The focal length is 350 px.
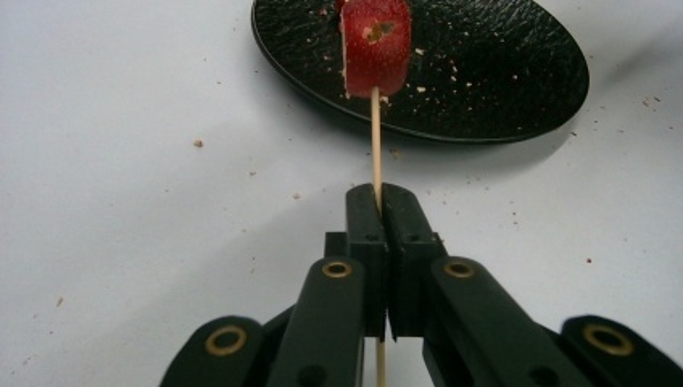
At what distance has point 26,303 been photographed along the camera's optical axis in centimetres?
12.0

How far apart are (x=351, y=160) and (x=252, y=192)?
0.169 feet

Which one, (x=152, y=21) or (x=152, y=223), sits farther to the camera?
(x=152, y=21)

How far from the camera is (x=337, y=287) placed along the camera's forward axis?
0.214 ft

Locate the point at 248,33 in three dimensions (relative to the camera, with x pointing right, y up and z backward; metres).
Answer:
(-0.061, 0.106, -0.229)

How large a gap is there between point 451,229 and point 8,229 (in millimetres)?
180

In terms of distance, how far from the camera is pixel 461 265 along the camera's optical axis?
0.070m

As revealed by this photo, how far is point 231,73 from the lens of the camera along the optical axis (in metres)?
0.204

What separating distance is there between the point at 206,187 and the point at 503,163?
0.150 m

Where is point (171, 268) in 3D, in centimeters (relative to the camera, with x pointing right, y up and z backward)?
(-6.5, -2.8, -13.3)

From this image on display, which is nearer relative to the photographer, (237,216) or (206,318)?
(206,318)

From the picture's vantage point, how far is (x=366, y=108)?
0.556 ft

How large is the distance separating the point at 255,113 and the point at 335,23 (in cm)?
9.2

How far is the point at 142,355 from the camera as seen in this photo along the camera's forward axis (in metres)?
0.115

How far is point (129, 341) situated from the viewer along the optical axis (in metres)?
0.117

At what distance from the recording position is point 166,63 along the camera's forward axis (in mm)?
202

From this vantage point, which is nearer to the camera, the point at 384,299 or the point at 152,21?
the point at 384,299

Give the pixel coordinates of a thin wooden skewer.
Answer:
(374,137)
